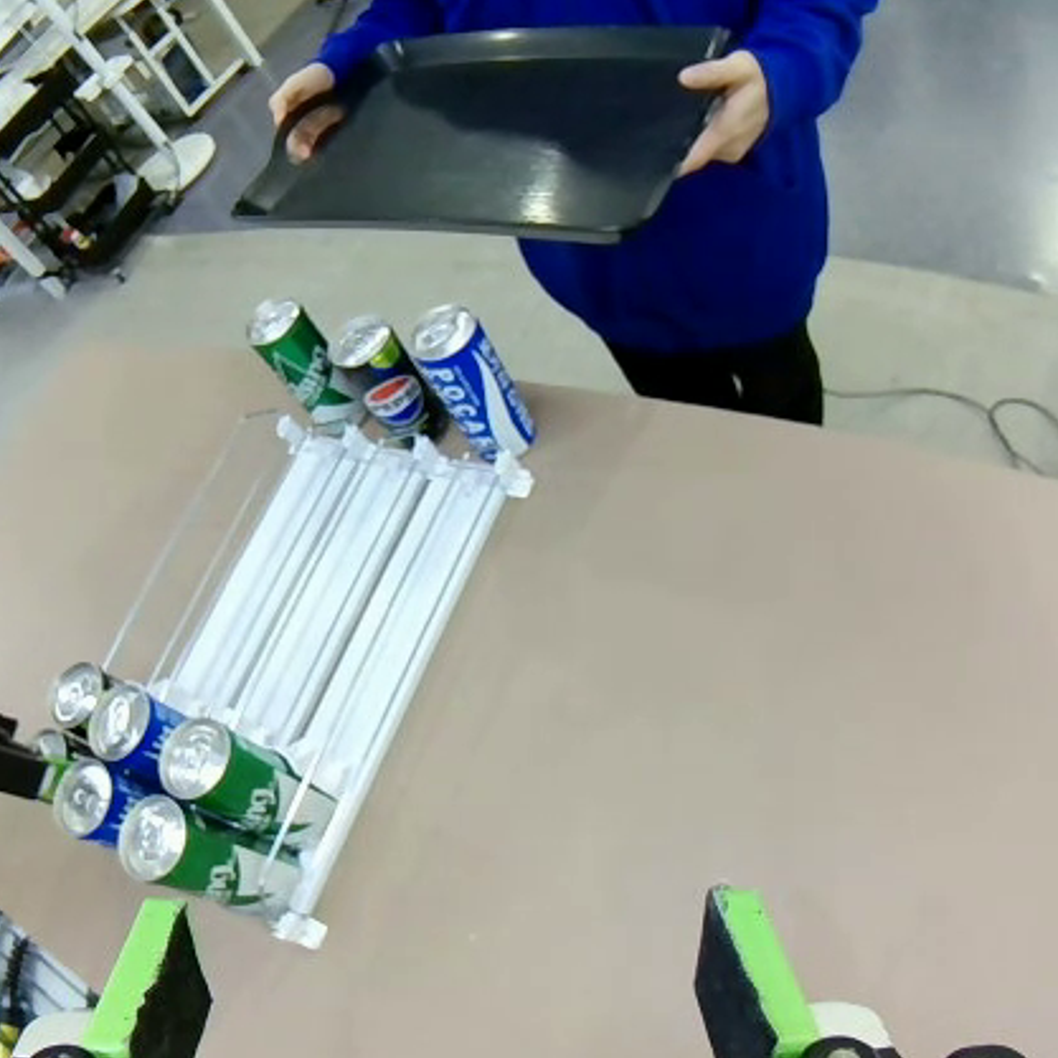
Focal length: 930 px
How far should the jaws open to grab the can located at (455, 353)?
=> 5.0 cm
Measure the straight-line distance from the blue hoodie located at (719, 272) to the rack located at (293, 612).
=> 51.6 cm
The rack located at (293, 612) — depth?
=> 72.5 cm
